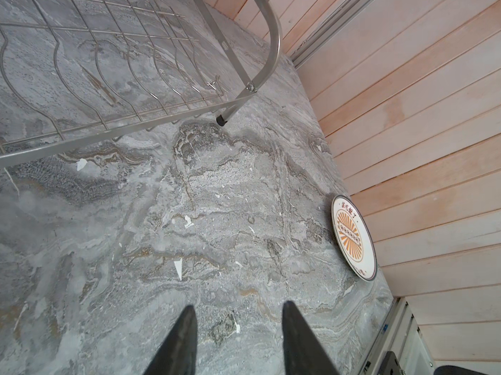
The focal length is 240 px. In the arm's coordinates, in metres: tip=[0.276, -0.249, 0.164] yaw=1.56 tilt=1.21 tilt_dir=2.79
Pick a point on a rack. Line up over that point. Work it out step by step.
Rack: at (53, 61)
Going straight down, the gripper lands at: (118, 335)
Error right in the picture ≈ -0.124 m
Error up in the picture ≈ 0.214 m
Picture right, in the arm's axes = (cos(yaw), sin(yaw)) = (cos(1.56), sin(1.56)) = (0.011, 1.000)
Picture up, in the arm's axes = (-sin(yaw), cos(yaw)) = (-1.000, 0.011)
Move = error right × picture right + error up × picture up = -0.124 × (0.011, 1.000) + 0.214 × (-1.000, 0.011) = (-0.215, -0.122) m
Goal = tip + move = (0.276, -0.249) + (-0.215, -0.122) = (0.061, -0.371) m
Length of the move = √((-0.215)² + (-0.122)²) = 0.247 m
Lined up before moving (within 0.02 m)? 0.247 ≥ 0.02, so no
